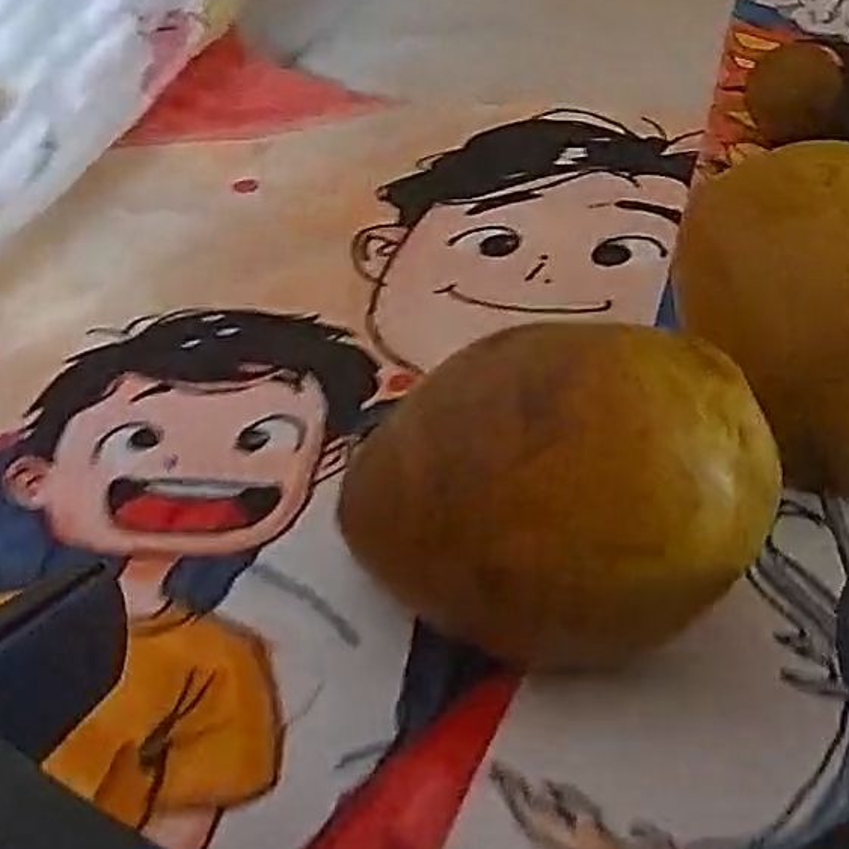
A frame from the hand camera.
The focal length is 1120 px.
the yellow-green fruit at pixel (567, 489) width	57 mm
